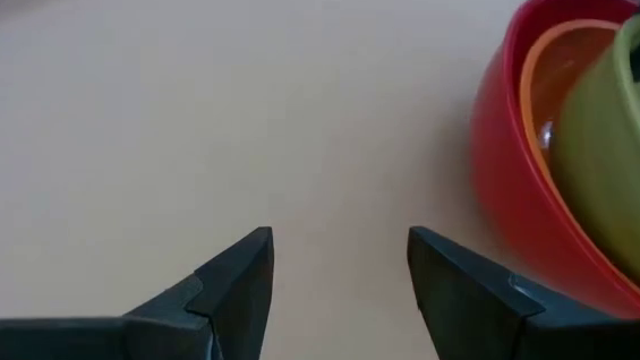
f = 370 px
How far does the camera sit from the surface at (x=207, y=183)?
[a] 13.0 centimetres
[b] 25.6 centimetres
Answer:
[b]
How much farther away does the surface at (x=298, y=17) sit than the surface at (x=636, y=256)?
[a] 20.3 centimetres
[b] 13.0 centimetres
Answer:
[b]
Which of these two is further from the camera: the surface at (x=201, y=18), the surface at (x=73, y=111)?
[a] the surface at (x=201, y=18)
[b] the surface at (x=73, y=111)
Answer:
[a]
